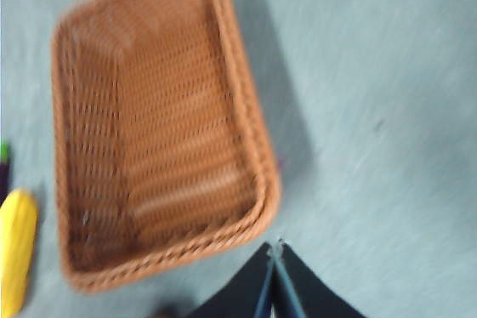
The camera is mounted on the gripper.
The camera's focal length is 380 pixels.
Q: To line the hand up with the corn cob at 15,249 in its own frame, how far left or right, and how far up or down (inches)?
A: Left: 10.2 inches, then down: 5.2 inches.
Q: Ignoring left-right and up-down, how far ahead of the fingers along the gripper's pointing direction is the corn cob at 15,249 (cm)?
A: 21.3 centimetres.
